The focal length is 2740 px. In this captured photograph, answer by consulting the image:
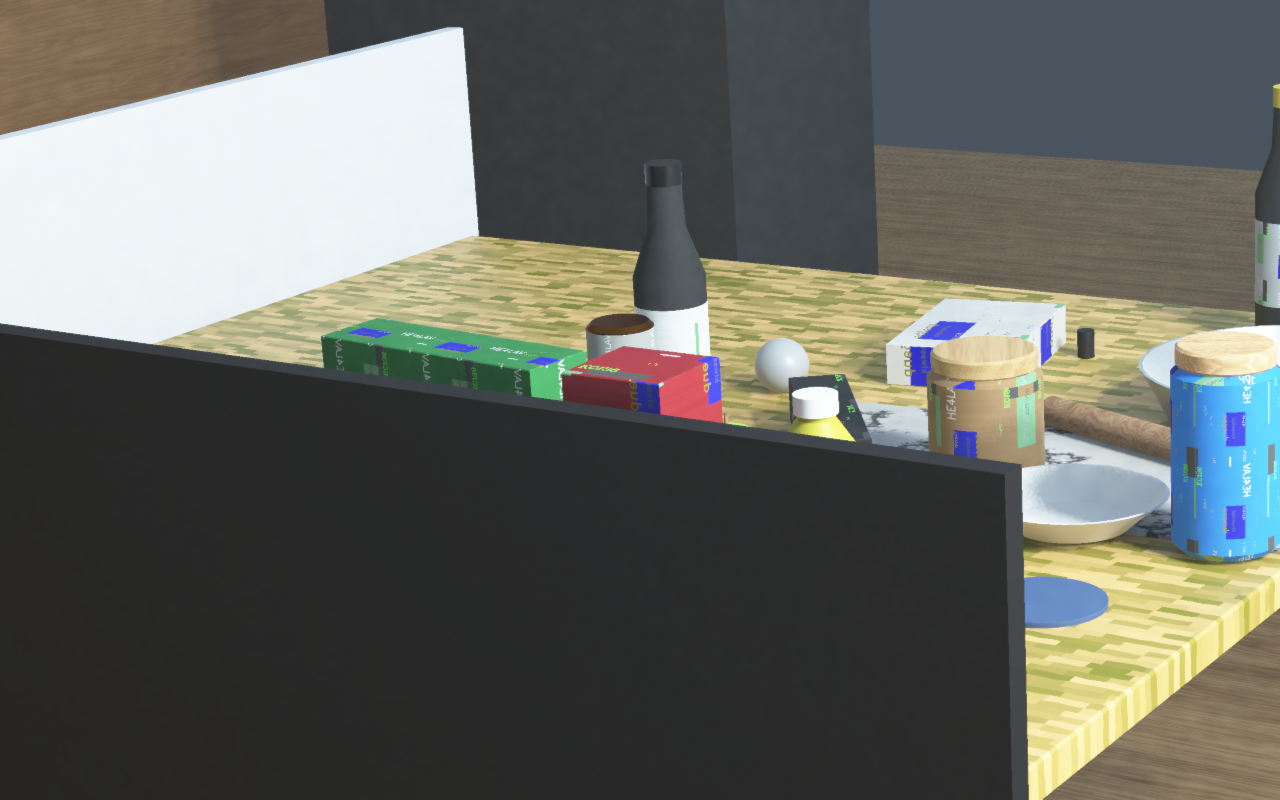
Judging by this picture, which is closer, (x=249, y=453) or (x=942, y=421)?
(x=249, y=453)

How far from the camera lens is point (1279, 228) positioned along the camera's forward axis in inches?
93.89

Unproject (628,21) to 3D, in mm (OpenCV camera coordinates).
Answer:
(-18, -594, 4303)

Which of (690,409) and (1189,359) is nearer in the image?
(690,409)

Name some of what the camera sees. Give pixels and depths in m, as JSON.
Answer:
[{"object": "jar", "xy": [1225, 445], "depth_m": 1.869}]

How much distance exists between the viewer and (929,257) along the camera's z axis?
239.99 inches

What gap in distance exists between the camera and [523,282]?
9.327 feet

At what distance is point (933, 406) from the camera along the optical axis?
207.4 centimetres

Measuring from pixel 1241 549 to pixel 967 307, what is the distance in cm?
63.4

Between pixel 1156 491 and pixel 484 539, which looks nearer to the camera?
pixel 484 539

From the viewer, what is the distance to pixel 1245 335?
6.245 ft

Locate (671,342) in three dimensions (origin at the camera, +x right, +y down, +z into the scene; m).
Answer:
(0.026, -0.047, 2.222)

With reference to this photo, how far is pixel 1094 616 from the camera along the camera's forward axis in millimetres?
1814

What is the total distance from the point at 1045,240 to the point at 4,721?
4.394 m

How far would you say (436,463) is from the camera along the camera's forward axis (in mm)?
1742

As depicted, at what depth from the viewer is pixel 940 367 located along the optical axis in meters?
2.061

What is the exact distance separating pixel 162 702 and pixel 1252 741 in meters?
1.873

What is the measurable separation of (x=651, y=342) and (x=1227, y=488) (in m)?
0.469
